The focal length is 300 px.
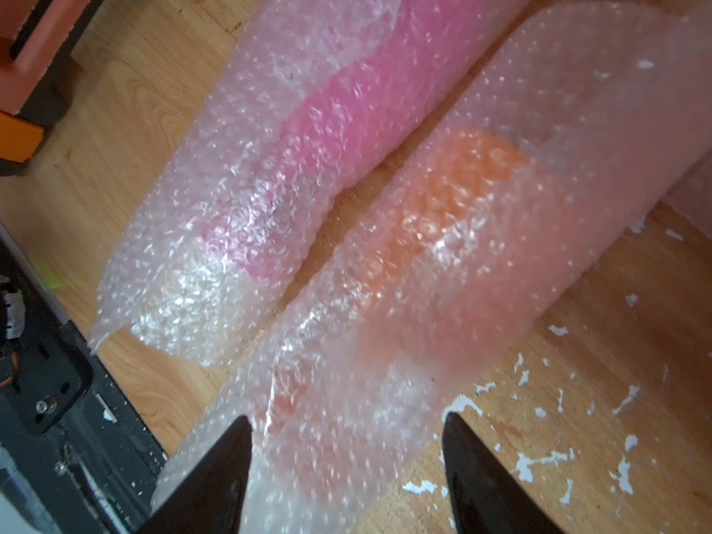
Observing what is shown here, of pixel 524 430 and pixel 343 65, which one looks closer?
pixel 343 65

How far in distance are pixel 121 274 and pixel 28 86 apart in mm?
197

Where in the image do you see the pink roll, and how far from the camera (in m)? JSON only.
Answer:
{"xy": [226, 193], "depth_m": 0.138}

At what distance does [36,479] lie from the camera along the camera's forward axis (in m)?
0.247

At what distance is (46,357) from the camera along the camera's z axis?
240mm

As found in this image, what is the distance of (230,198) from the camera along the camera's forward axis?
138mm

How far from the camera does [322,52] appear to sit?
131 mm

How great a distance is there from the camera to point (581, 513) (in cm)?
18.7

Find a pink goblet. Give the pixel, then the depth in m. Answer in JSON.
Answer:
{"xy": [332, 130], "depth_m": 0.141}

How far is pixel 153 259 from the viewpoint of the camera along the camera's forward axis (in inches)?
5.58

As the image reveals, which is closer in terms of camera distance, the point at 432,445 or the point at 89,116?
the point at 432,445

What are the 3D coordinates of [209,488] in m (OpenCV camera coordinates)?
(-0.033, 0.047, 0.068)

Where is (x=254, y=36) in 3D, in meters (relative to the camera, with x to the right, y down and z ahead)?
(-0.048, -0.102, 0.140)

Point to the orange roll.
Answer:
(510,287)

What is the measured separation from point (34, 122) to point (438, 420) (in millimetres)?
365

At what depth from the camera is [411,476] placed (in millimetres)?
203

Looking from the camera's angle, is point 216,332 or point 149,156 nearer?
point 216,332

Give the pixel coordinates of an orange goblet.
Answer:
(453,184)

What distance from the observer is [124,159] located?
0.242 m

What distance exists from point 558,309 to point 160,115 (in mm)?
319

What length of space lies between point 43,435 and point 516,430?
14.44 inches
